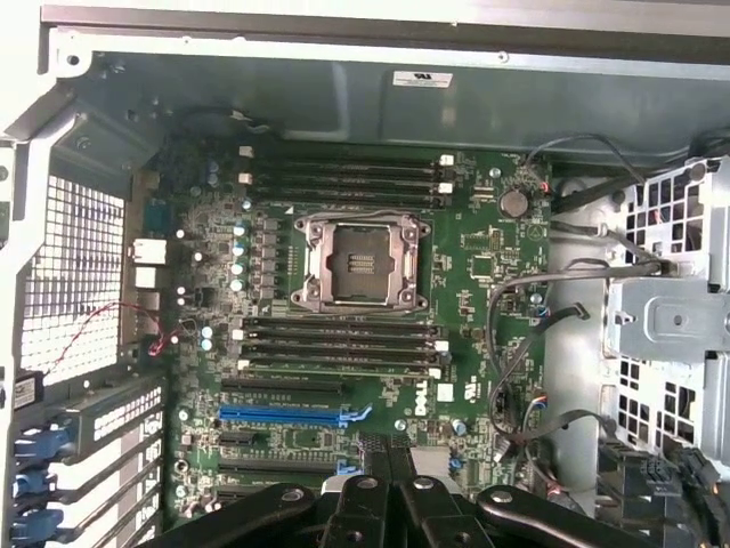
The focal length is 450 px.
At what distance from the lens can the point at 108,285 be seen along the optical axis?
295 millimetres

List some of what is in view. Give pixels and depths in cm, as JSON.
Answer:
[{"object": "motherboard", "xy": [479, 264], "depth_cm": 34.6}, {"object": "CPU socket", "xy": [362, 264], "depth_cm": 34.3}]

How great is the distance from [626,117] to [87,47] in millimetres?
292

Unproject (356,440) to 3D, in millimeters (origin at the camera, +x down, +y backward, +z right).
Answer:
(124, -345, -6)

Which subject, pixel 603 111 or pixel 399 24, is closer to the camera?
pixel 399 24

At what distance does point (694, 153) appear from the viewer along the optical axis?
1.041 feet

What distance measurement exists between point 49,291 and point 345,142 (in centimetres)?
21.8

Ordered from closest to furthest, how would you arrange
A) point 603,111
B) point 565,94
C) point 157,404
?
point 565,94 < point 603,111 < point 157,404

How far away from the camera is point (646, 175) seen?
0.34 m

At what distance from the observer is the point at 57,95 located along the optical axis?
0.671 ft

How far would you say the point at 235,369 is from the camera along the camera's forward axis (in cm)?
34.5

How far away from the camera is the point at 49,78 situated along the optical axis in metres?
0.20

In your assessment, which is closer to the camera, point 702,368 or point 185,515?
point 702,368

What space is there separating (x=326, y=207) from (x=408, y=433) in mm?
185

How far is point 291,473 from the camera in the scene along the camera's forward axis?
1.115 ft

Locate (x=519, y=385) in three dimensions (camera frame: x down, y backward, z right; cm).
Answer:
(8.1, -34.2, 11.9)

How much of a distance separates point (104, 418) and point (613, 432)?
0.36 metres

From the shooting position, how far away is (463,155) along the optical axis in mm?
347
